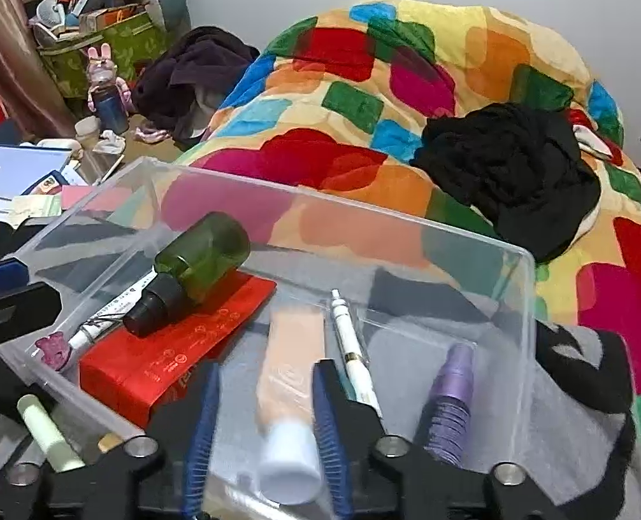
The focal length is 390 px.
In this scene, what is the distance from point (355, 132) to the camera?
0.566m

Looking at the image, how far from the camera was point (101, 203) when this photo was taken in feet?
0.683

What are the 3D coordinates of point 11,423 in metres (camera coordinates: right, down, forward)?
(-0.170, 0.092, 0.156)

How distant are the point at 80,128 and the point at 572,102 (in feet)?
3.734

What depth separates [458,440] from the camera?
0.480ft

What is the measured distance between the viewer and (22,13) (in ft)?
3.697

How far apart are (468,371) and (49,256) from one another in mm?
227

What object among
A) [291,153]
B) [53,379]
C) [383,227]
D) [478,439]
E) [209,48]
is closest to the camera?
[53,379]

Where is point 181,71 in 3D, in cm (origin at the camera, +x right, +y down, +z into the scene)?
(-29.8, -43.0, 77.5)

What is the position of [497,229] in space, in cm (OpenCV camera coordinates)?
(22.6, -4.0, 46.4)

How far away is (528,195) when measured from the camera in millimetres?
492

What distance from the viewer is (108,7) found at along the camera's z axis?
1205mm

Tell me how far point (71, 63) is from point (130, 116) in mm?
779

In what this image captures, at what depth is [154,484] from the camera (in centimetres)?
6.3

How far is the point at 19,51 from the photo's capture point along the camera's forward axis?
1127mm

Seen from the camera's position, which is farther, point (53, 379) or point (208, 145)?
point (208, 145)

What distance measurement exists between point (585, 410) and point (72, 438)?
0.905ft

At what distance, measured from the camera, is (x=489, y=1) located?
1116mm

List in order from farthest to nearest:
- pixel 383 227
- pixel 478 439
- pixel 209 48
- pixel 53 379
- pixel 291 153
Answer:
pixel 209 48 > pixel 291 153 > pixel 383 227 > pixel 478 439 > pixel 53 379

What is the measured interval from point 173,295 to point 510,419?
0.167m

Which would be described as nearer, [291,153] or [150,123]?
[291,153]

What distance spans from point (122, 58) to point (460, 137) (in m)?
1.351

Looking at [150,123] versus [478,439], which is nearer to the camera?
[478,439]
